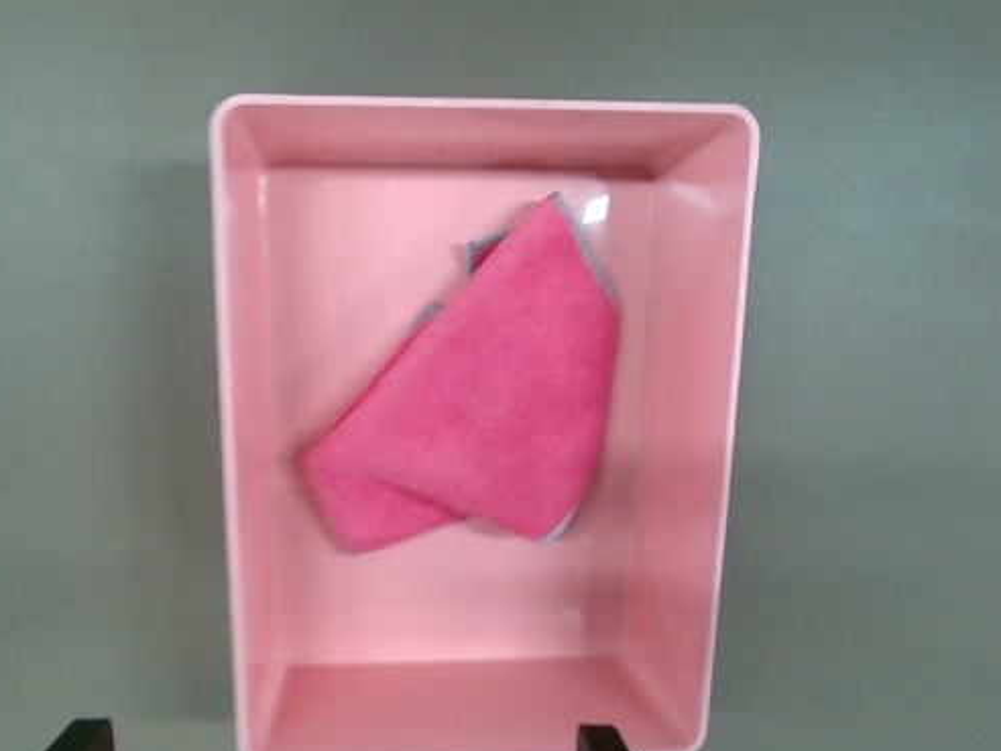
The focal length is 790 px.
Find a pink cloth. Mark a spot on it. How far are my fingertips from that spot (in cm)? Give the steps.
Where the fingertips would meet: pixel (353, 741), depth ≈ 16.4 cm
Pink cloth: pixel (479, 422), depth ≈ 44.1 cm
Forward = object depth - fingertip depth = 44.1 - 16.4 = 27.7 cm
Right of the fingertips ≈ 5.2 cm
Down from the fingertips ≈ -7.8 cm
Total distance = sqrt(forward^2 + right^2 + down^2) = sqrt(27.7^2 + 5.2^2 + (-7.8)^2) = 29.2 cm
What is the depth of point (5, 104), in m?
0.415
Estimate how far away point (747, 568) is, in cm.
50.0
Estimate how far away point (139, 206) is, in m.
0.431
